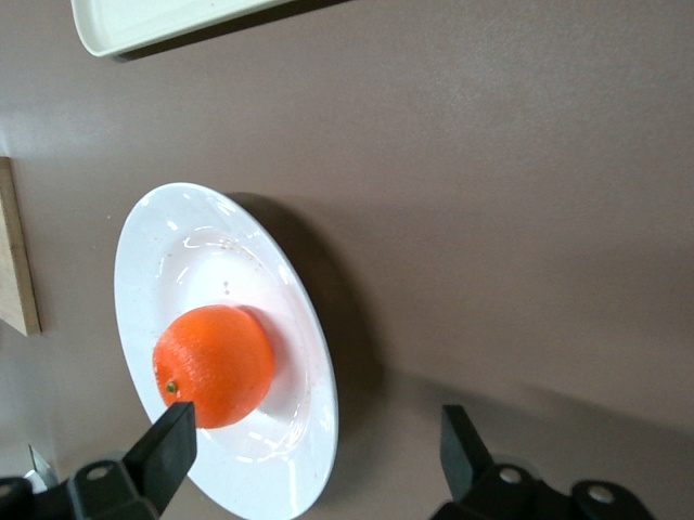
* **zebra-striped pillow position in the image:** Not in frame.
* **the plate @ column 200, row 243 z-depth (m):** 0.282
